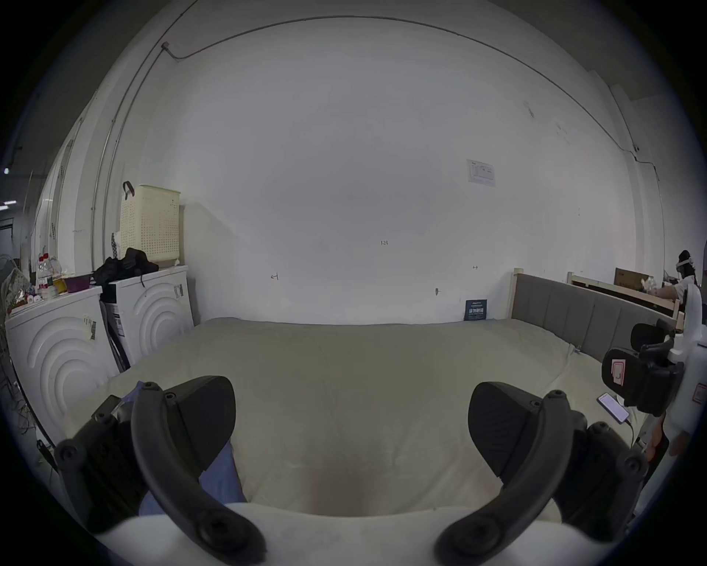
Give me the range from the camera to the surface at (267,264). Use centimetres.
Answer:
117.2
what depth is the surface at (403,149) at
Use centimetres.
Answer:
107.0
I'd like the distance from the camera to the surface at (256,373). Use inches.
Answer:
25.2
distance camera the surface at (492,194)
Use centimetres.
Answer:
112.7
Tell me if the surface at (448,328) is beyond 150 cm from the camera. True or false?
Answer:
false
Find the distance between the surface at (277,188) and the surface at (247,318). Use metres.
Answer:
0.826
